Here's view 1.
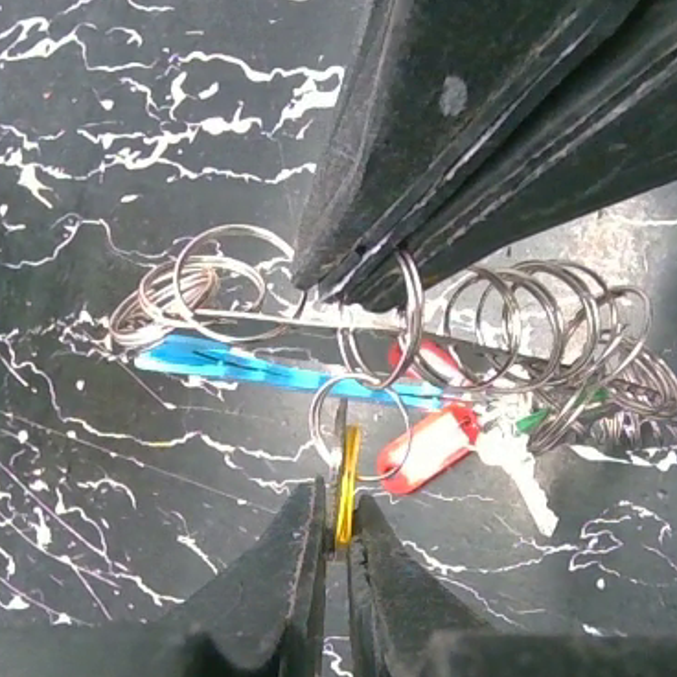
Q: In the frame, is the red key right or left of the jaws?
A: right
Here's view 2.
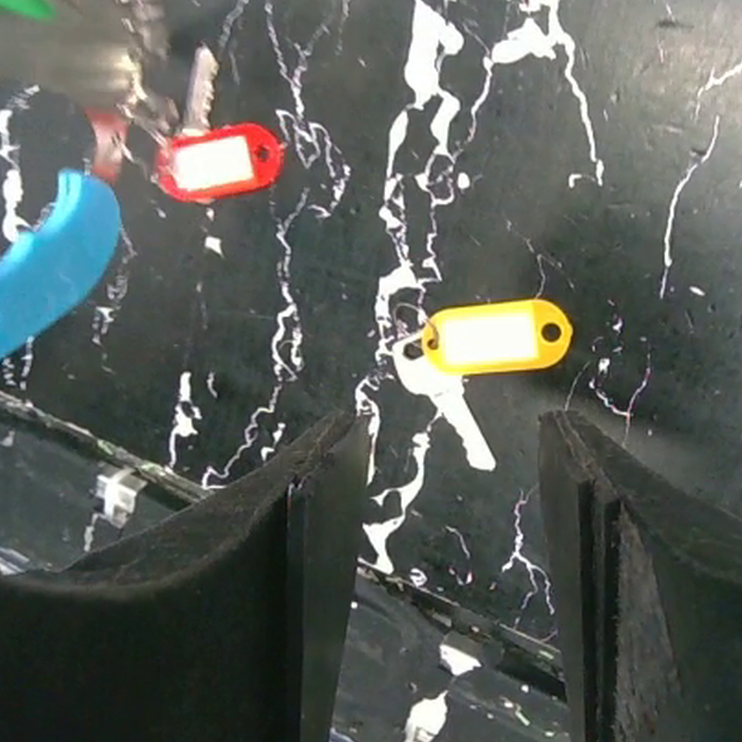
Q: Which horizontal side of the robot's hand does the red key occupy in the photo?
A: left
